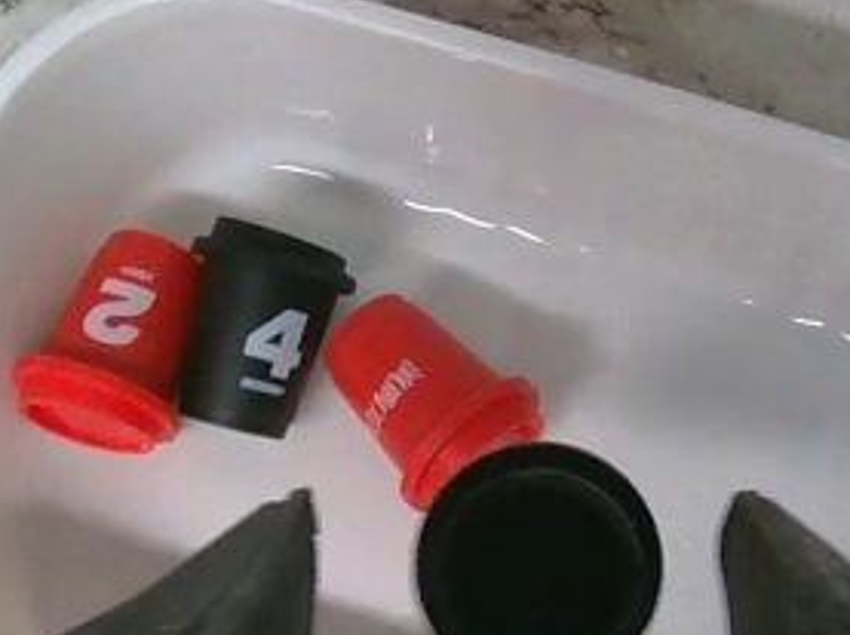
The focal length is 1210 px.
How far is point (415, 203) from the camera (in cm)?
28.4
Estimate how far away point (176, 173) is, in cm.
27.7
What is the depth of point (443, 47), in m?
0.230
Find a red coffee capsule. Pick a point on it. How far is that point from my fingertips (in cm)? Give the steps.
Where the fingertips would meet: at (491, 533), depth ~ 14.9 cm
Red coffee capsule: at (96, 388), depth ~ 24.4 cm
Forward = object depth - fingertip depth = 24.4 - 14.9 = 9.5 cm
Right of the fingertips ~ -8.4 cm
Down from the fingertips ~ -1.8 cm
Straight-line distance = sqrt(forward**2 + right**2 + down**2) = sqrt(9.5**2 + (-8.4)**2 + (-1.8)**2) = 12.8 cm
